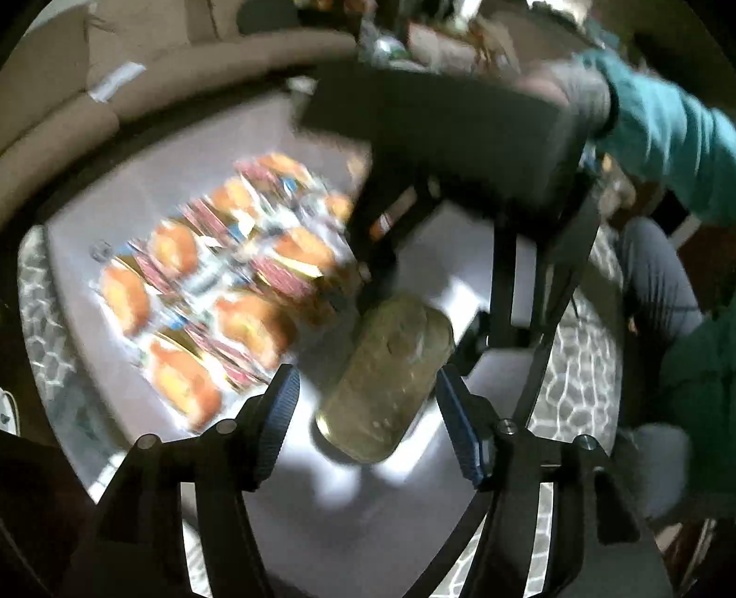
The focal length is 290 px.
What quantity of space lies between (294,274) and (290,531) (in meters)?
0.196

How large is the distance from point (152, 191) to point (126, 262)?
0.237 ft

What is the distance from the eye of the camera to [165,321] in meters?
0.175

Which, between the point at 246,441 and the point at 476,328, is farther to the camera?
the point at 476,328

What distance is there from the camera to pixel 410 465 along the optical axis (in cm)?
19.4

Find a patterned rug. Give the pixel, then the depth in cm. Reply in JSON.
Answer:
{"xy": [579, 369], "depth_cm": 27.6}

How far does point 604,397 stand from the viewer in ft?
0.856

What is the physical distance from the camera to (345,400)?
149mm

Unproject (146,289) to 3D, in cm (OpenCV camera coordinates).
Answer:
(-17.3, -0.7, 17.7)

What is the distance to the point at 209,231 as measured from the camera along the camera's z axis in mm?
218

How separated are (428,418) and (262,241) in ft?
0.677

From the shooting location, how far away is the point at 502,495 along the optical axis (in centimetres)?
5.2

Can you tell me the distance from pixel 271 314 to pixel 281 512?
0.477 feet

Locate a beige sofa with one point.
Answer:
[65,112]

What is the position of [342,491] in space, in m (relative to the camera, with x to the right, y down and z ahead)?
(-0.019, 0.140, 0.175)

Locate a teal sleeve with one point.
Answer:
(673, 136)

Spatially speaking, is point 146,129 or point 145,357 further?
point 146,129

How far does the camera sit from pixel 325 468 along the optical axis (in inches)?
7.15

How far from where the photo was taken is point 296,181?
0.907ft

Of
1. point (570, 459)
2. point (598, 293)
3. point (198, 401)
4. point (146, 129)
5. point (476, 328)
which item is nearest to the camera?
point (570, 459)
